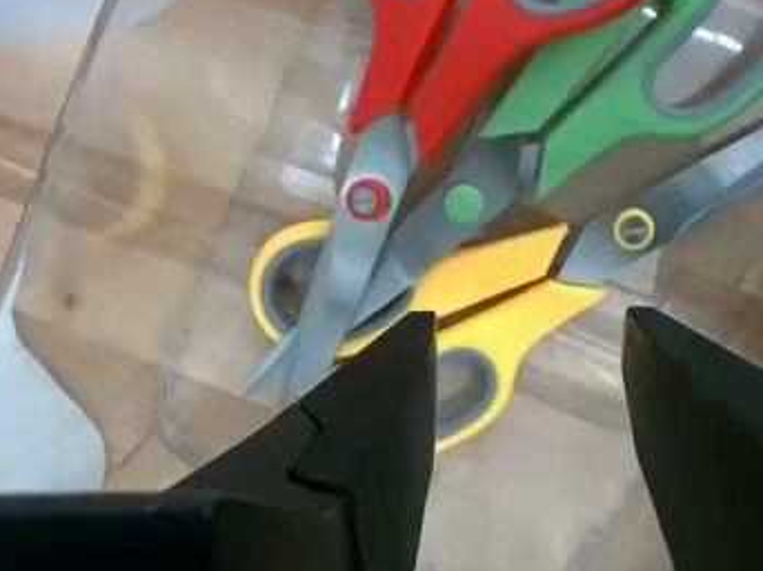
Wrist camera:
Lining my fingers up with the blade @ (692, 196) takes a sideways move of 2.0 inches to the right.
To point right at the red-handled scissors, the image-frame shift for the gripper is up.
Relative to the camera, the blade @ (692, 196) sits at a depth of 8.1 inches.
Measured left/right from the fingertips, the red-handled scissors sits 0.8 inches to the left.
